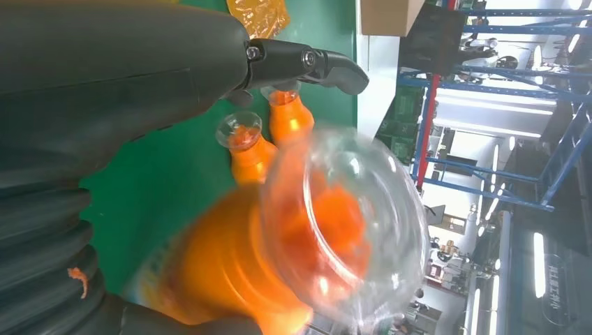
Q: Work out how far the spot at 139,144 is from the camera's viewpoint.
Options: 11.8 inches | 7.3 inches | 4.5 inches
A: 11.8 inches
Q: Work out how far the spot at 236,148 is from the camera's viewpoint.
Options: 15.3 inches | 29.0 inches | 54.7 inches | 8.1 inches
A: 15.3 inches
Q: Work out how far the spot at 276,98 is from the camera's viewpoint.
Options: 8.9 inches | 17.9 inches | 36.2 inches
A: 17.9 inches
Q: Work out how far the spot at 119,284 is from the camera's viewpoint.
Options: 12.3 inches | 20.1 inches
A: 12.3 inches
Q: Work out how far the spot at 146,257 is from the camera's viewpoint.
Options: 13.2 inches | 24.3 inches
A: 13.2 inches
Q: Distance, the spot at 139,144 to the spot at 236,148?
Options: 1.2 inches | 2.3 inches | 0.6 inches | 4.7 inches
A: 4.7 inches
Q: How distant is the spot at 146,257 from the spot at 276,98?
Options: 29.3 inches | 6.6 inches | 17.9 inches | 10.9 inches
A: 10.9 inches
